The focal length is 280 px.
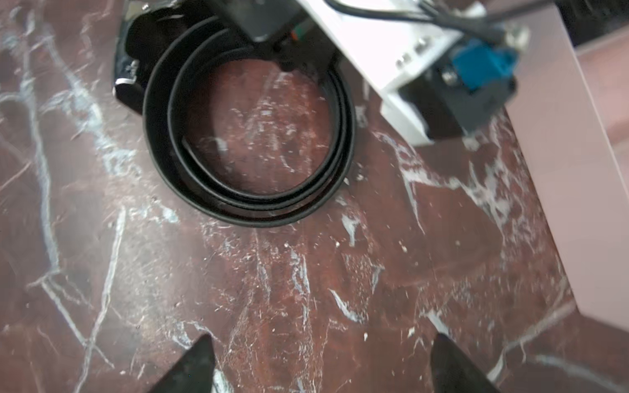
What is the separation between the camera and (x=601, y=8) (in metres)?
0.182

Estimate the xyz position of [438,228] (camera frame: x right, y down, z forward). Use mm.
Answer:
(111, 26, 248)

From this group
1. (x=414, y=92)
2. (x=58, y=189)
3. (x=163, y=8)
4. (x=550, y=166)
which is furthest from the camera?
(x=550, y=166)

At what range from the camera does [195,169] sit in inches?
8.11

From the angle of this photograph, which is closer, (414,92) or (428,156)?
(414,92)

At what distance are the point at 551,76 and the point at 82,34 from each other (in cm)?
36.2

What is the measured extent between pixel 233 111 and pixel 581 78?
259mm

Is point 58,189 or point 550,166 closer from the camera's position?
point 58,189

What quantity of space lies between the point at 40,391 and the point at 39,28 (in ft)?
0.798

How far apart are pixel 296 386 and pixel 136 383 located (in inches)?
4.63

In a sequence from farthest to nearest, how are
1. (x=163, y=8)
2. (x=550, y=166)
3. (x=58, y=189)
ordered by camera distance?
(x=550, y=166) → (x=58, y=189) → (x=163, y=8)

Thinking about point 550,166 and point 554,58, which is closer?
point 554,58

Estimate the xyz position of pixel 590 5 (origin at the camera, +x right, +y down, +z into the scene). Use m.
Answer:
(0.185, -0.119, 0.179)

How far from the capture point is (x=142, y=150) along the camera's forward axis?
21.7 cm

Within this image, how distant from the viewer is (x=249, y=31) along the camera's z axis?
0.120 metres

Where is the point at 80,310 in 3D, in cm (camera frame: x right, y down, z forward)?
(-16.8, 7.6, 20.8)

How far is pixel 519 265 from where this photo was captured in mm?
257

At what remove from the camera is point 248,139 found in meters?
0.228

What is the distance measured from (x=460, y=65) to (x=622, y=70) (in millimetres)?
283

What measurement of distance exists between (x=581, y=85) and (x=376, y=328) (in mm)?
230

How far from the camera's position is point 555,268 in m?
0.262

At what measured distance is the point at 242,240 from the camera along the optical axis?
22.5 centimetres

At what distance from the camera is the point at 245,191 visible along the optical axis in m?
0.211
